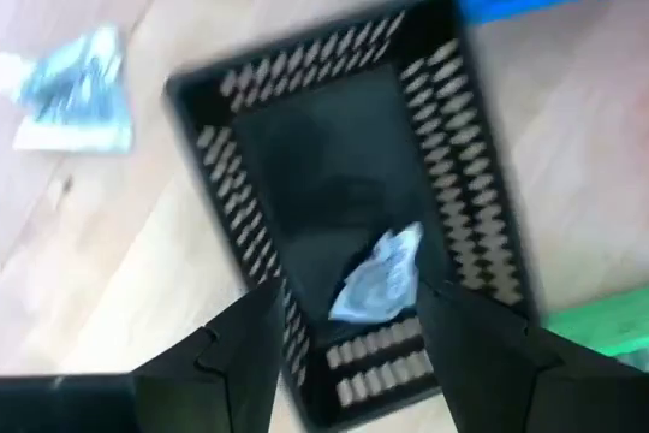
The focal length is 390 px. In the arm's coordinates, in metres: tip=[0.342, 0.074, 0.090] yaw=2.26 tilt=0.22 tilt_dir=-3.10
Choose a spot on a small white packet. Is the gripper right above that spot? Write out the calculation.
Small white packet: pixel (376, 294)
Going straight down, the gripper lands at: (308, 227)
Error right in the image ≈ 0.032 m
Error up in the image ≈ -0.032 m
Image right, in the arm's axes = (cos(yaw), sin(yaw)) = (cos(2.26), sin(2.26)) = (-0.636, 0.772)
Image up, in the arm's axes = (-sin(yaw), cos(yaw)) = (-0.772, -0.636)
Move = error right × image right + error up × image up = 0.032 × (-0.636, 0.772) + (-0.032) × (-0.772, -0.636) = (0.004, 0.045) m
New position = tip + move = (0.342, 0.074) + (0.004, 0.045) = (0.346, 0.119) m
Distance to move = √(0.004² + 0.045²) = 0.045 m
Lined up (within 0.02 m)? 0.045 ≥ 0.02, so no
